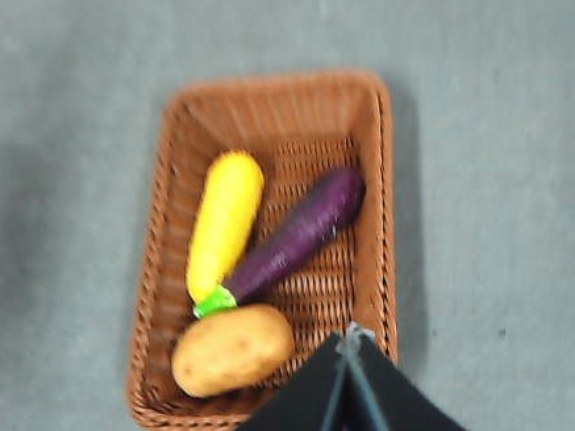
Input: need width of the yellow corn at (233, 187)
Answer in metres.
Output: 0.042 metres
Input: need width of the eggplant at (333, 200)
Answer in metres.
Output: 0.033 metres
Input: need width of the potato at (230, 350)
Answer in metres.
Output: 0.054 metres
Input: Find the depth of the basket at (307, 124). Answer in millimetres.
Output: 526 millimetres
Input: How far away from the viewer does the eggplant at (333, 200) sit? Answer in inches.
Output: 18.3 inches
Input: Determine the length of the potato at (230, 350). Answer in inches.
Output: 3.3 inches
